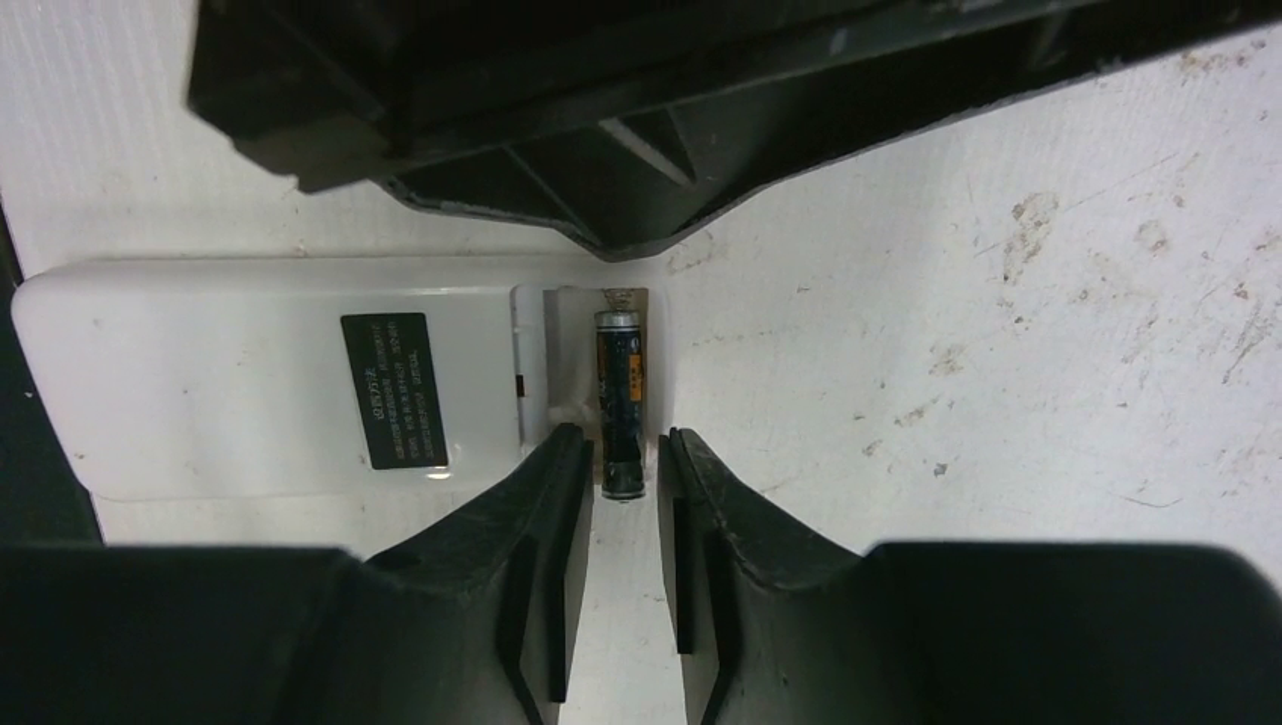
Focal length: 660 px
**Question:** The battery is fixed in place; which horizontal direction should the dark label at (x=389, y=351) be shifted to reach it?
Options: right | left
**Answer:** right

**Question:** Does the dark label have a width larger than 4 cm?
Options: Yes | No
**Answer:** No

